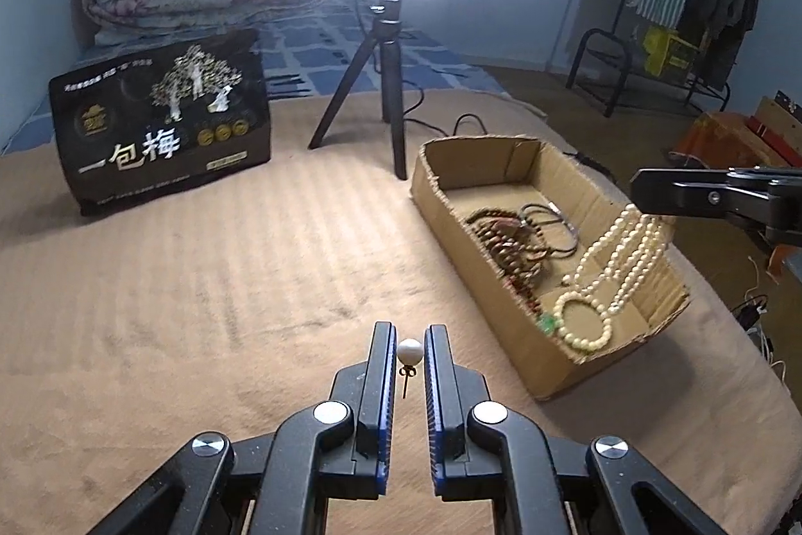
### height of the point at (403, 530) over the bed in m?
About 0.000 m

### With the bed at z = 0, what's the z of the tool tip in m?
About 0.140 m

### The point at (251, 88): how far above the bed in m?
About 0.090 m

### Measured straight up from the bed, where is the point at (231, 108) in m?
About 0.074 m

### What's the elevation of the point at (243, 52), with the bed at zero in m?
About 0.128 m

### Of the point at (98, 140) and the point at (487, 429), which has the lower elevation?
The point at (98, 140)

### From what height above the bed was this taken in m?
About 0.252 m

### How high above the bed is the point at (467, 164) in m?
About 0.036 m

